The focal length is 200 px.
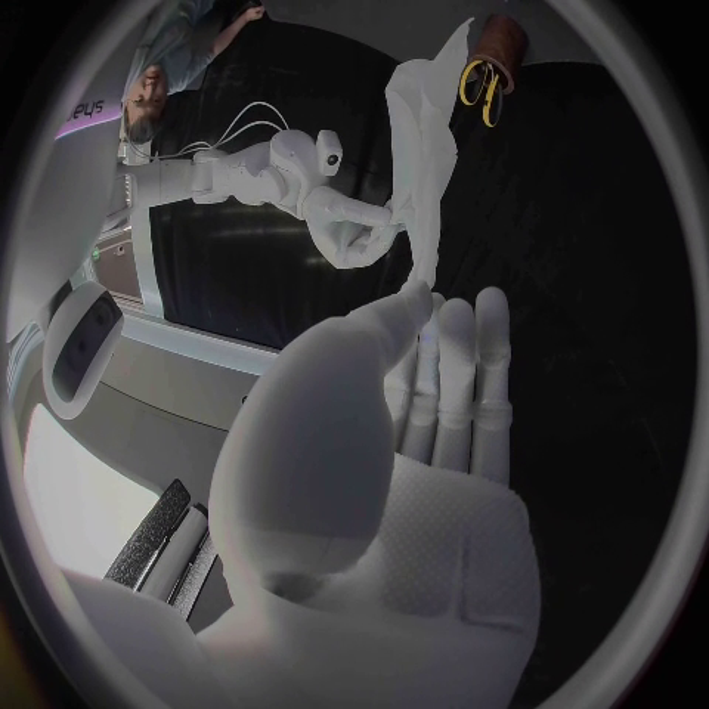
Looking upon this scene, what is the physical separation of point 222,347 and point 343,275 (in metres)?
1.110

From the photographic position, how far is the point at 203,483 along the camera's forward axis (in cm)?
84.1

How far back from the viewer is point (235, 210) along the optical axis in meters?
0.944

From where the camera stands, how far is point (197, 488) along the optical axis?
80.7 cm

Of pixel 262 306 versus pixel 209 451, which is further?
pixel 262 306

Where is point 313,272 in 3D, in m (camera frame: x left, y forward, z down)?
(0.281, 1.269, -0.445)

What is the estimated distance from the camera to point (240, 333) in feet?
4.972

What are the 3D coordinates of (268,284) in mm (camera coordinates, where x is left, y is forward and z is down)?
(611, 1281, -401)

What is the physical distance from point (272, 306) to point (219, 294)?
0.425 metres

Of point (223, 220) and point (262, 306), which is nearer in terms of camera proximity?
point (223, 220)

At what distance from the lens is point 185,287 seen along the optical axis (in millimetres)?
1168

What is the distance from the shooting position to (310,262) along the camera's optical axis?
1.223 m

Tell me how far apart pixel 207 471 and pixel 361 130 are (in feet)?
5.635

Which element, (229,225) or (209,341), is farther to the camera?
(209,341)

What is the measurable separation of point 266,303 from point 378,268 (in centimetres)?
82.8

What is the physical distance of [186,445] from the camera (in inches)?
36.06

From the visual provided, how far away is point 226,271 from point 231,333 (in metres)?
0.488

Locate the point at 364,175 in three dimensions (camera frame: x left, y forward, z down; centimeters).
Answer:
(-4.3, 94.8, -81.0)

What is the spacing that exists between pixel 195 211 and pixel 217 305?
1.958 ft

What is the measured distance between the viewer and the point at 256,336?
1560mm

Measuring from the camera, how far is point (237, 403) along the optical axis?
124.4 centimetres
